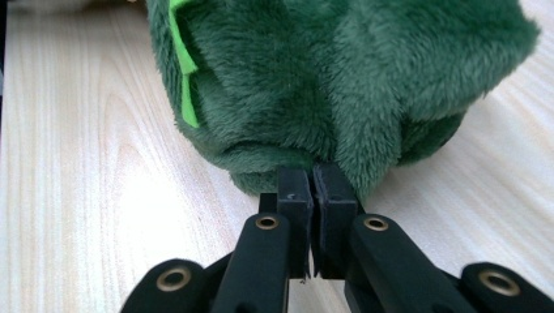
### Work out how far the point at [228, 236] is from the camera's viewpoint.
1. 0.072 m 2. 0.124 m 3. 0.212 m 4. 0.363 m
2

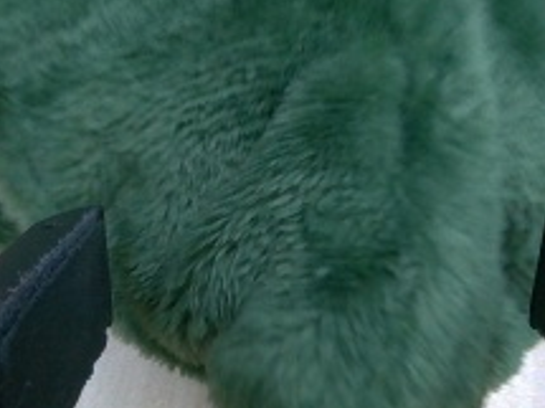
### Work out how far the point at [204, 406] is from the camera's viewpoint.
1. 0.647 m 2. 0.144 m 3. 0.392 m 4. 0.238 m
2

